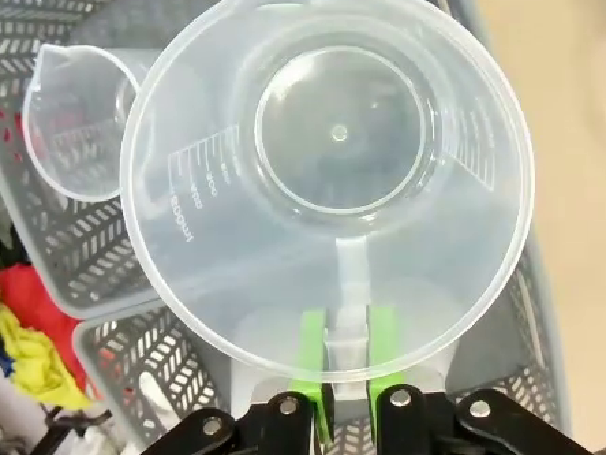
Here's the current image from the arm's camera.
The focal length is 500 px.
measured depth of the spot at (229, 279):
145 millimeters.
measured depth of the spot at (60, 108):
301 millimeters.
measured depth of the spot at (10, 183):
291 millimeters.
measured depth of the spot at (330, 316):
144 millimeters.
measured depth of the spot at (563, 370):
265 millimeters.
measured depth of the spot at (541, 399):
340 millimeters.
